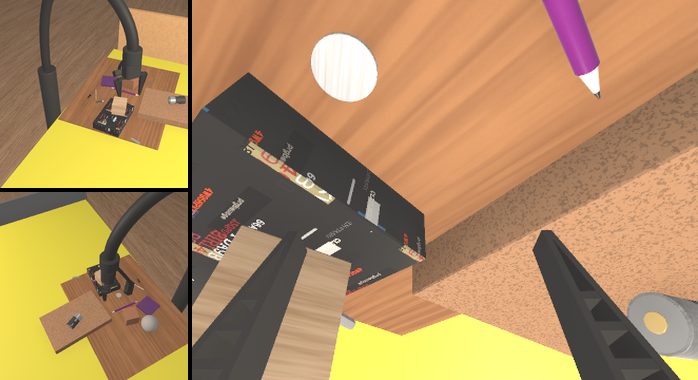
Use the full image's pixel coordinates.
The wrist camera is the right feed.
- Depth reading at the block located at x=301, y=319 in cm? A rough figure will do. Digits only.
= 10
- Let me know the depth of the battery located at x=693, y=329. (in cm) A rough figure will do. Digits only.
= 15
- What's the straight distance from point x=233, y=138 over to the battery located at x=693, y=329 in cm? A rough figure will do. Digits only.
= 22
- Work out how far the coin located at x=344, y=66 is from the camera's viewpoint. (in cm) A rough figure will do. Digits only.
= 9
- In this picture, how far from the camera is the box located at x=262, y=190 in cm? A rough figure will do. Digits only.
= 9
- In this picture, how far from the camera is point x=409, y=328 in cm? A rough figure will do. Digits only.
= 28
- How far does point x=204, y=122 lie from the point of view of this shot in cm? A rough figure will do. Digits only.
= 7
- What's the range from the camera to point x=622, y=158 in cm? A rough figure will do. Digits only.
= 11
